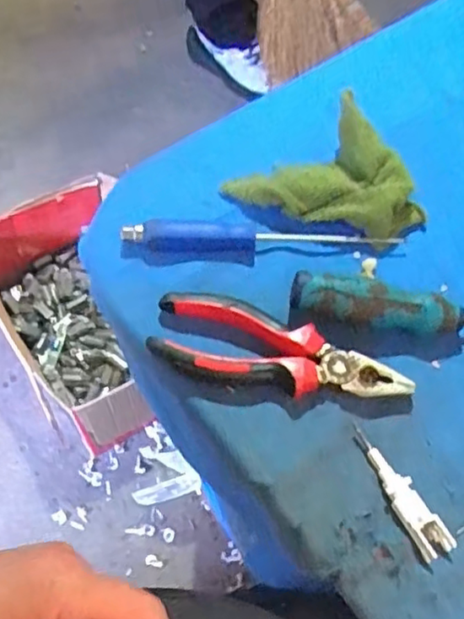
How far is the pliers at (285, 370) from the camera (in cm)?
39.4
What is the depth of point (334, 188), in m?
0.431
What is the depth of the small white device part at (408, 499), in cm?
36.0
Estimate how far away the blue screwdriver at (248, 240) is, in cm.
44.0
